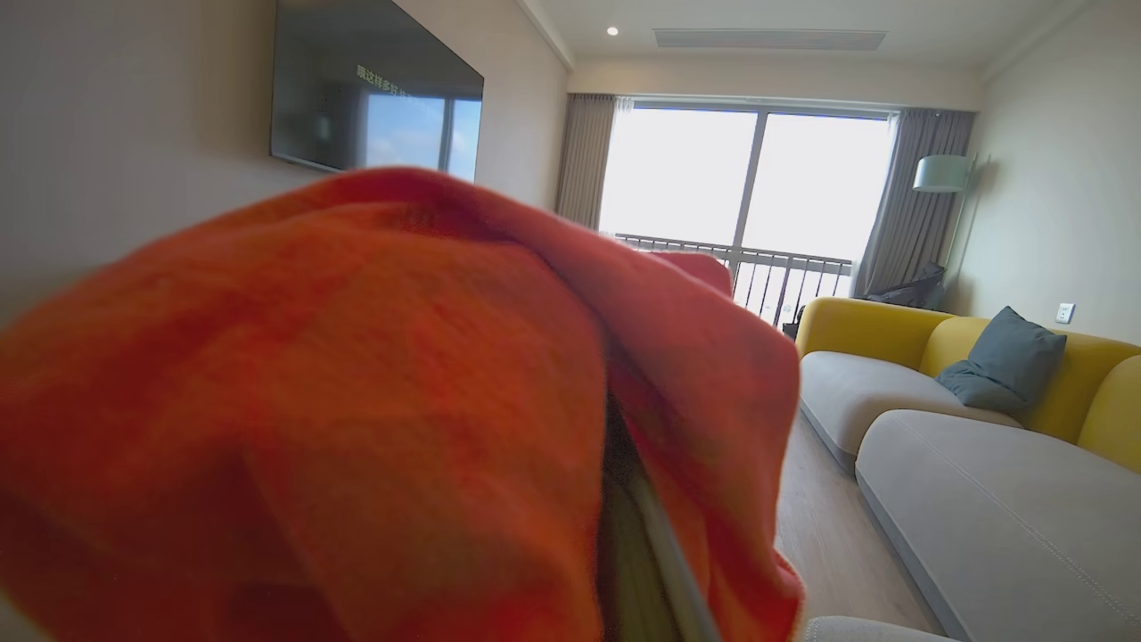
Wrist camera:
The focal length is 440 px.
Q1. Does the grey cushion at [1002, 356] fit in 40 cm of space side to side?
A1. Yes

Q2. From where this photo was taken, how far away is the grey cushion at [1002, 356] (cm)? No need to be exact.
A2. 147 cm

